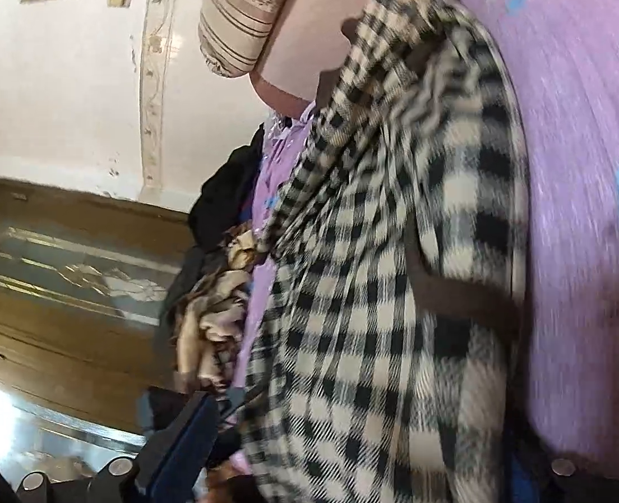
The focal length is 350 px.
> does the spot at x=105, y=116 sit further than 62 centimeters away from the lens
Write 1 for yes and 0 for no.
1
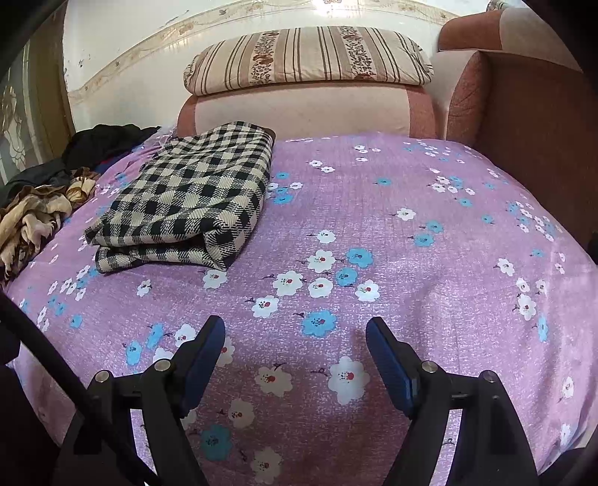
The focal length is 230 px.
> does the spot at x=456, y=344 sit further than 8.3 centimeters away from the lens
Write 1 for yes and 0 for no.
1
